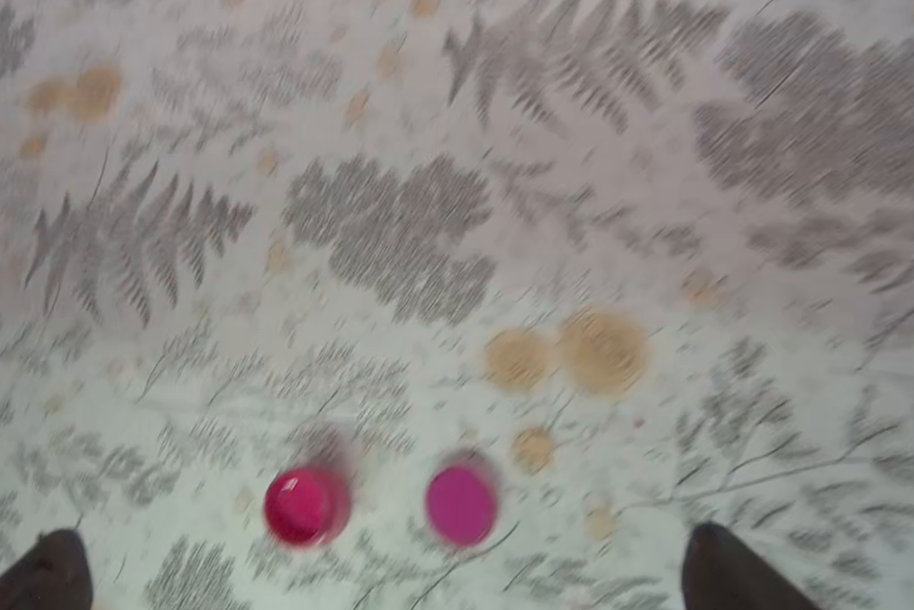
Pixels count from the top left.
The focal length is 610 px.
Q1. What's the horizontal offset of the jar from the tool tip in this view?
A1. 1.5 inches to the left

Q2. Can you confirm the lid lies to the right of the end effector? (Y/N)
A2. Y

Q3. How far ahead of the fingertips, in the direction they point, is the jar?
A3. 5.4 inches

